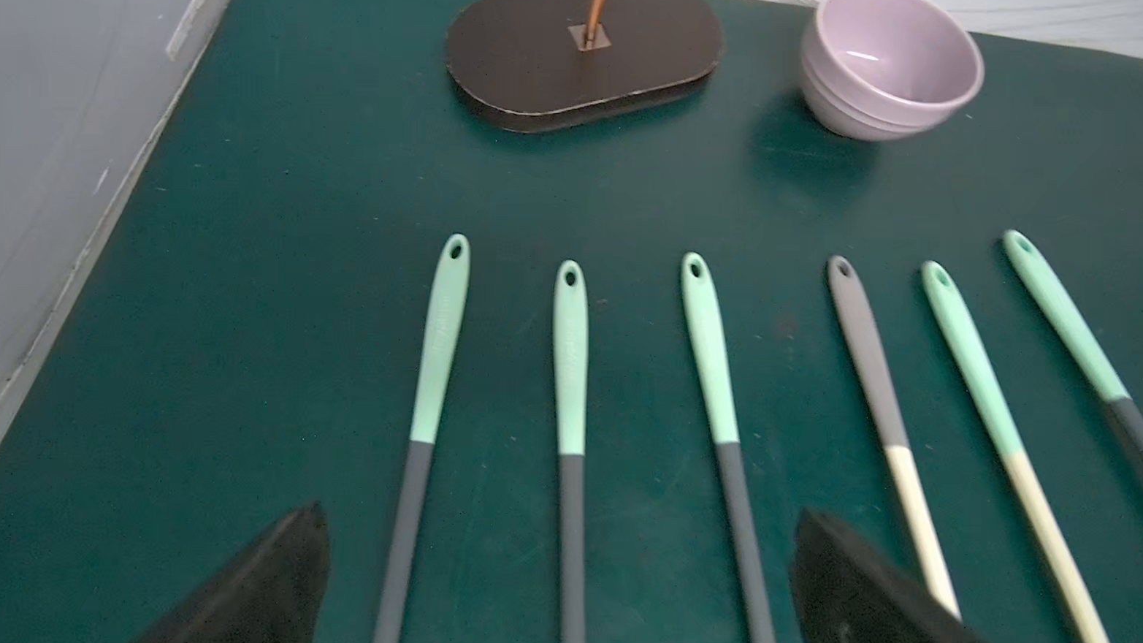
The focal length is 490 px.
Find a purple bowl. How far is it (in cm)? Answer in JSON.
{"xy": [889, 61], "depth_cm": 36.1}
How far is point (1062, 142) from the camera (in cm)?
39.0
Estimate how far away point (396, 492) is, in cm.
24.0
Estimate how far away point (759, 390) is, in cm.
27.9
